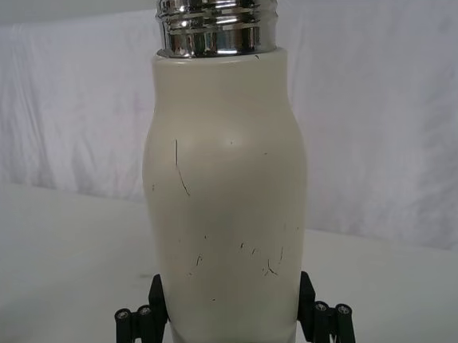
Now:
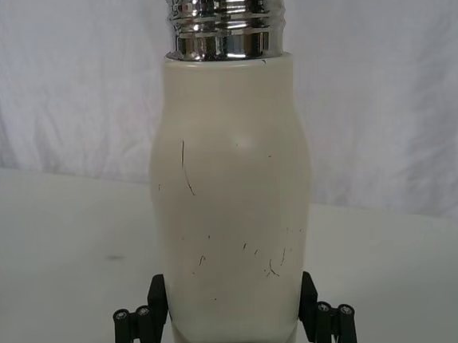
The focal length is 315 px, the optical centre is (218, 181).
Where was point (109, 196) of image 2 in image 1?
[137, 218]
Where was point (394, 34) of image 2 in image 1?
[401, 80]
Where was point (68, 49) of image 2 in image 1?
[106, 85]
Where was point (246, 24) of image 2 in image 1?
moved
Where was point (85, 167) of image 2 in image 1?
[115, 189]
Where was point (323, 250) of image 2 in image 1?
[331, 278]
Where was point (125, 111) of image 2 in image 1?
hidden
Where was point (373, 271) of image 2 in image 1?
[377, 301]
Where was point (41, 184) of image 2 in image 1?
[77, 204]
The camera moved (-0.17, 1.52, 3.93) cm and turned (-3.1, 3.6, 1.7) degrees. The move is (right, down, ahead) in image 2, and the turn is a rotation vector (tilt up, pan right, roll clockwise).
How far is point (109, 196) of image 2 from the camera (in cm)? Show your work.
Same point in image 1: (137, 218)
Lens distortion: small
With the camera's turn undone = (137, 218) rotated by (3.1, -3.6, -1.7) degrees = (117, 204)
Parallax in x = 117 − 109 = 8 px, too small to triangulate
Depth ≈ 45.4 cm
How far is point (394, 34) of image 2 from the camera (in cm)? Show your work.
Same point in image 1: (401, 80)
Lens distortion: small
With the camera's turn undone = (401, 80) rotated by (3.1, -3.6, -1.7) degrees = (375, 60)
Parallax in y = 60 − 34 = 26 px
Pixels from centre = 60 − 181 = -121 px
Depth = (focal length × move down − pixels from centre × move ahead) / parallax = (315 × 1.52 − (-121) × 3.93) / 26 = (478.8 − (-475.53)) / 26 = 954.33 / 26 = 36.7 cm
